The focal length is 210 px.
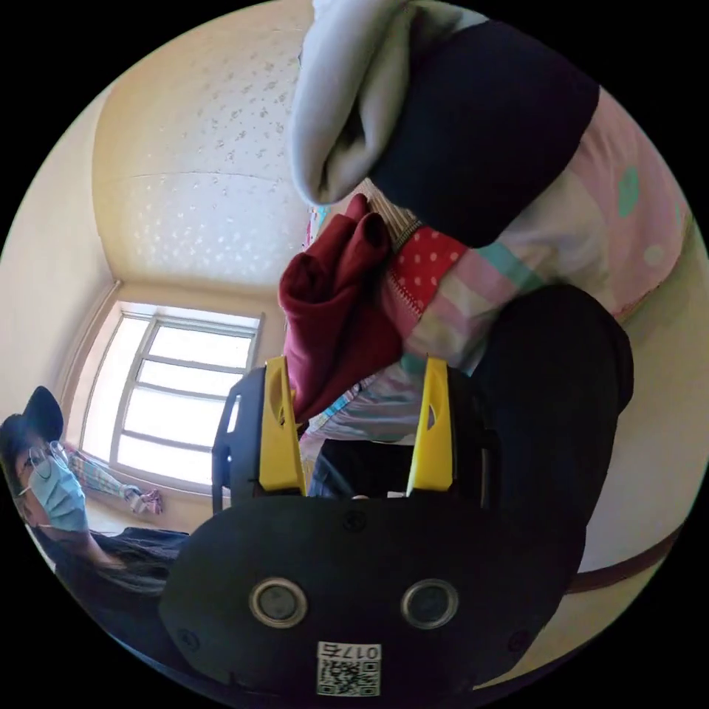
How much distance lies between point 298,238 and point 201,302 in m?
1.441

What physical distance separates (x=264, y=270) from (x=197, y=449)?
2054 millimetres

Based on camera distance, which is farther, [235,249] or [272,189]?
[235,249]

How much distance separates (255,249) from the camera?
1827mm

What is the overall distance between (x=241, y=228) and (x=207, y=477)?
249.5 cm

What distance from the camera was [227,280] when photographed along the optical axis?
2096 millimetres

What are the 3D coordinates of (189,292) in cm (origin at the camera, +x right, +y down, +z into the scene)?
(-207.0, -87.1, 203.5)

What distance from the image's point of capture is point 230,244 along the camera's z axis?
5.617 feet

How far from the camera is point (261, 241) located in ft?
5.770

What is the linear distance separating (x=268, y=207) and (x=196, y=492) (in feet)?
9.144

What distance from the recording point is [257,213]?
4.908 feet

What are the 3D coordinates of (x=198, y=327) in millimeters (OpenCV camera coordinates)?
(-1929, -420, 2124)

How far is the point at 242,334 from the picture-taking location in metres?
2.349

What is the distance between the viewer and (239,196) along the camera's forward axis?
1.310 m

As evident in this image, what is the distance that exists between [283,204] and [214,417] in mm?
2197

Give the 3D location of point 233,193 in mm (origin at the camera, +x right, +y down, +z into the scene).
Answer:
(-1054, -1467, 1275)

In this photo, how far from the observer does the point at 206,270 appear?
1.913 meters

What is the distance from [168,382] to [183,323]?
771 millimetres

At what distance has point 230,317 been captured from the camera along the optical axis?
2.205 m
